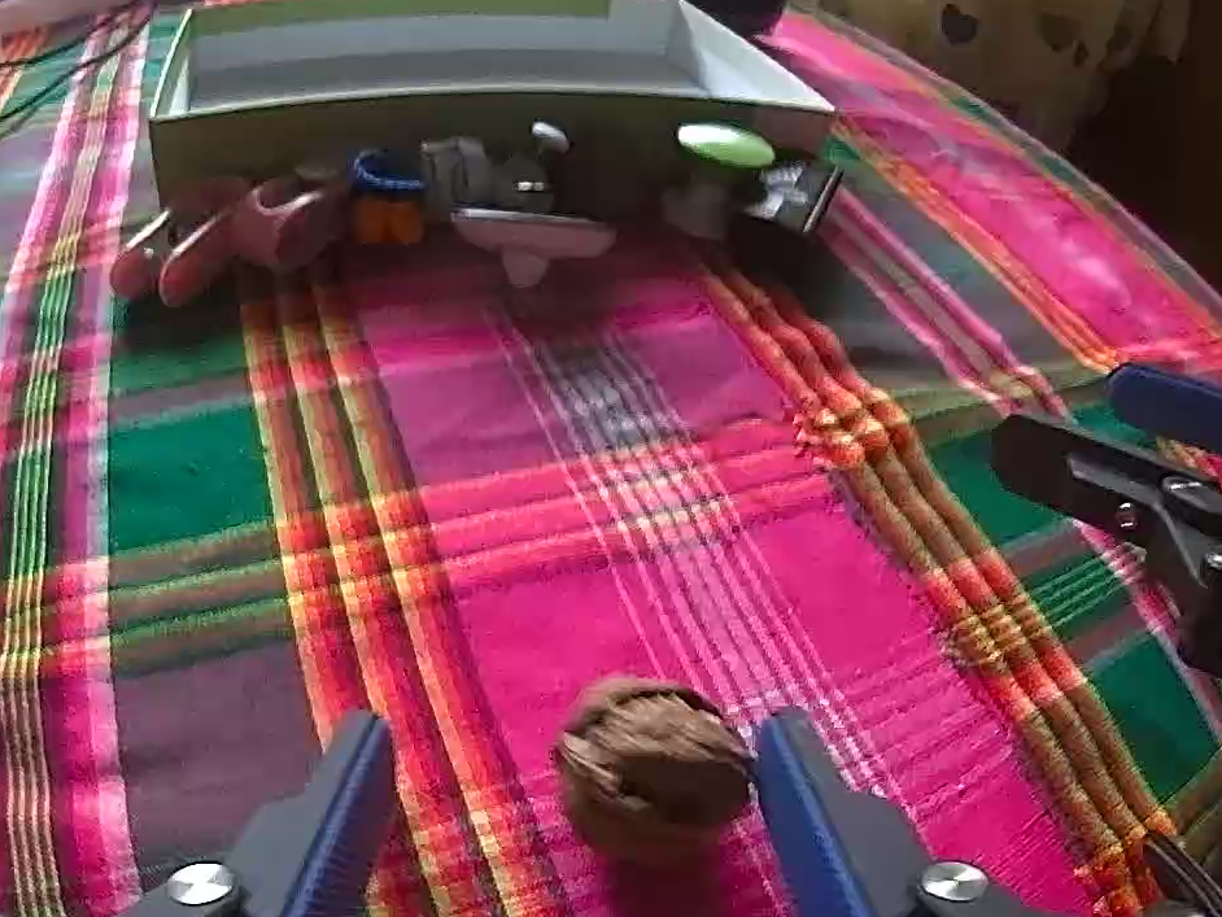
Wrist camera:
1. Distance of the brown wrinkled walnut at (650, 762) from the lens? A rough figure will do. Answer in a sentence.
Relative to the camera, the brown wrinkled walnut at (650, 762) sits at a depth of 11 cm.
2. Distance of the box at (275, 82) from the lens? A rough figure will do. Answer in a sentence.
Relative to the camera, the box at (275, 82) sits at a depth of 29 cm.
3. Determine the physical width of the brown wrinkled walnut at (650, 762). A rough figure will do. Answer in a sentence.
The brown wrinkled walnut at (650, 762) is roughly 3 cm across.
